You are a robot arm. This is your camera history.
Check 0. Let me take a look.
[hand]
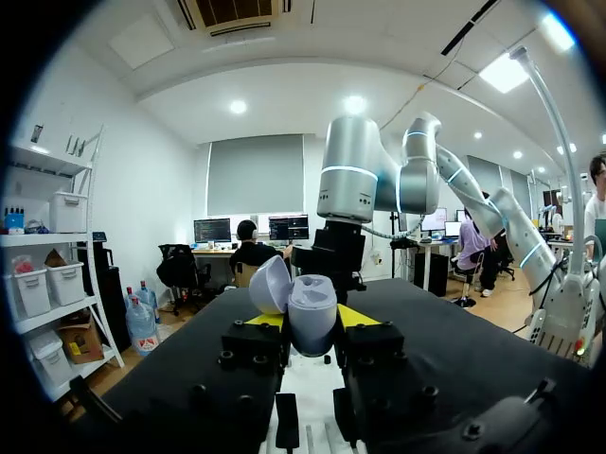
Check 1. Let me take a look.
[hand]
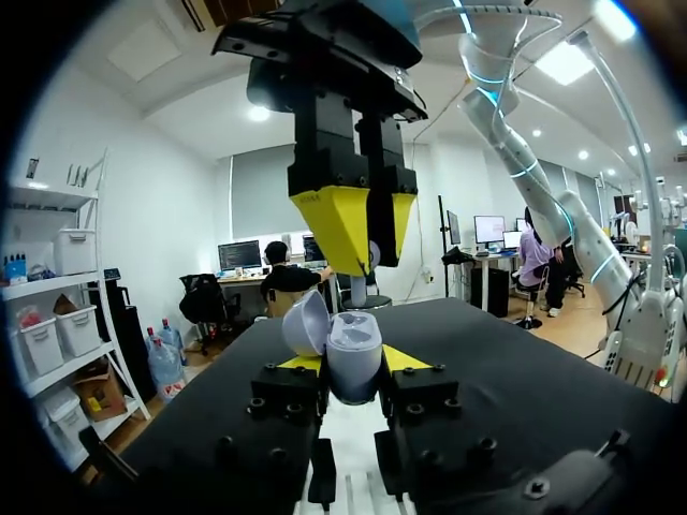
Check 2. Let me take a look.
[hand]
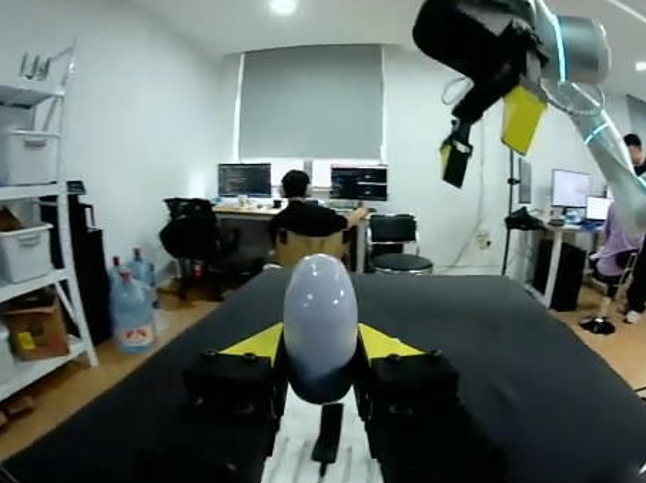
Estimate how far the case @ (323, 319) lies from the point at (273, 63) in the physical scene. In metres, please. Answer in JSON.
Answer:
{"estimate_m": 3.43}
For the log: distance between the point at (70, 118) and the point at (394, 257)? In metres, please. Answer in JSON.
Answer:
{"estimate_m": 2.30}
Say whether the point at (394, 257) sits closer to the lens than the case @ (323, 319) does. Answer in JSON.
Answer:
{"estimate": false}
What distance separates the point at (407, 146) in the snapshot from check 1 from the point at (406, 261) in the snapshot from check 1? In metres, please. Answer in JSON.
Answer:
{"estimate_m": 1.69}
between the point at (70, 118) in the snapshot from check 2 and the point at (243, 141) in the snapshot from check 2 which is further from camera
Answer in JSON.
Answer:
{"estimate": "point at (243, 141) in the snapshot from check 2"}
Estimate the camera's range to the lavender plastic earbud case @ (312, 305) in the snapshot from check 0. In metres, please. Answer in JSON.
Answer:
{"estimate_m": 0.10}
